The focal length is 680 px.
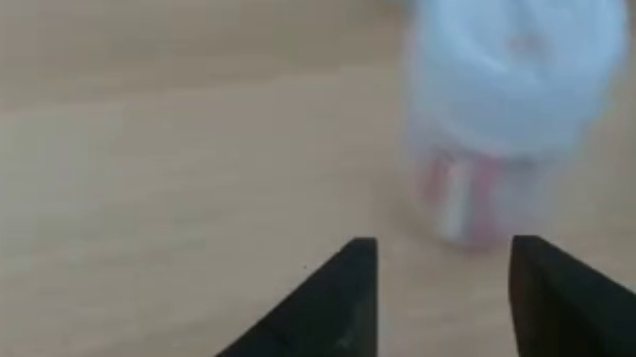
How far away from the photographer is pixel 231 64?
0.170 m

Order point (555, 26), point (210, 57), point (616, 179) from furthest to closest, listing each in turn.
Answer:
point (210, 57), point (616, 179), point (555, 26)

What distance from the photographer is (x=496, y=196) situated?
123mm

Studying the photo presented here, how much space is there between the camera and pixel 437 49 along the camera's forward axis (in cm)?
10.1

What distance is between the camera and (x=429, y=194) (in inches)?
5.35

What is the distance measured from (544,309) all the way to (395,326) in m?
0.056

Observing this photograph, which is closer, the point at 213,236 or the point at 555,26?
the point at 555,26

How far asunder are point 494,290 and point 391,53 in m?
0.064

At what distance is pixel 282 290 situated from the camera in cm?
14.4

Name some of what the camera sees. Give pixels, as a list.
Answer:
- clear bottle (511,38)

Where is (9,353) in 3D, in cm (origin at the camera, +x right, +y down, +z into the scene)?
(-6.1, 3.5, 14.3)

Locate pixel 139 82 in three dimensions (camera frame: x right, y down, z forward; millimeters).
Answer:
(-43, -23, 169)

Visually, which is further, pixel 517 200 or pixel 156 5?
pixel 156 5

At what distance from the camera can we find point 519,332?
9.8cm

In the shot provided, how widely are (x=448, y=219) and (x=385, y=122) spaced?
3.2 centimetres

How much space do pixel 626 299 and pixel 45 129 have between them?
0.135 metres

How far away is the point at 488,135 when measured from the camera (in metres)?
0.103

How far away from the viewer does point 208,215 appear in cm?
15.3
